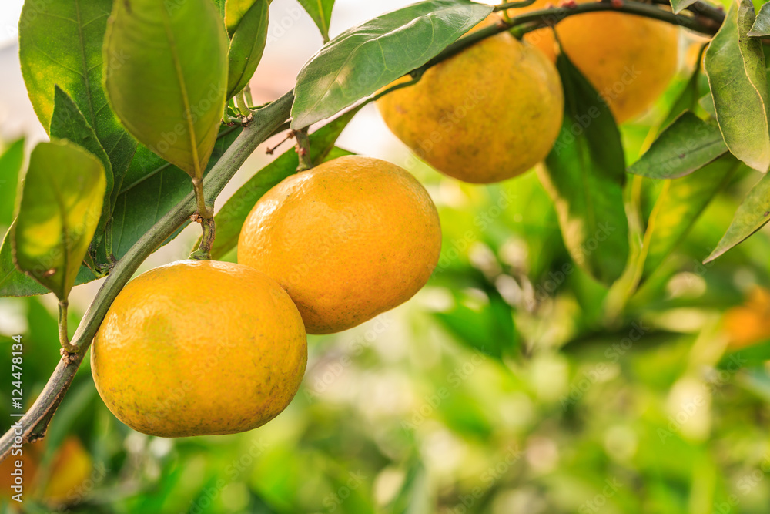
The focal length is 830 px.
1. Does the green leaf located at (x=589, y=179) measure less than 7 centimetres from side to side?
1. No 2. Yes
2
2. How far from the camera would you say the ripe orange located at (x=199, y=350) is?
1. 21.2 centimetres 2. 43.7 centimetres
1
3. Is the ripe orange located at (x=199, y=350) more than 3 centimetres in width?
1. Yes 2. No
1
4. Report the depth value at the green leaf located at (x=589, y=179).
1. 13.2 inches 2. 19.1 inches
1
